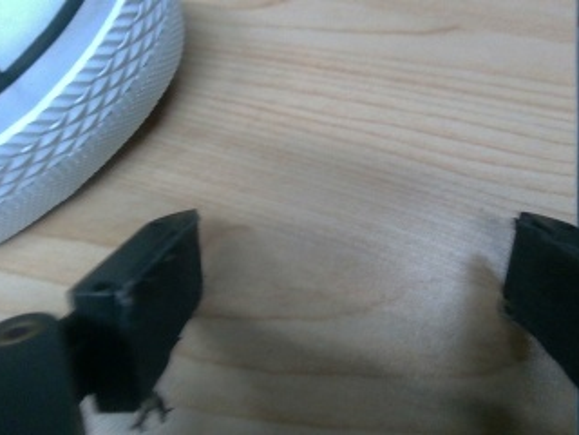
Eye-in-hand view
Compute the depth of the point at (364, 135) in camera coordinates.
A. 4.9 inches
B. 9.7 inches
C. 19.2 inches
A.

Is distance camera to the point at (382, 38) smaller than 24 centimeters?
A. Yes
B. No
A.

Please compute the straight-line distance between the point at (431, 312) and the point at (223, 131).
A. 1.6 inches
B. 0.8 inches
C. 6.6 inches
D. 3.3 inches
D.

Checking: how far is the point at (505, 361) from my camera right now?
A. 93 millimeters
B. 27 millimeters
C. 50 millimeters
A.

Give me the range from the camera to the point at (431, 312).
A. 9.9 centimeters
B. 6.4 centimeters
A.

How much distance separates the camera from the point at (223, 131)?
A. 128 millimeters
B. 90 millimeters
A.

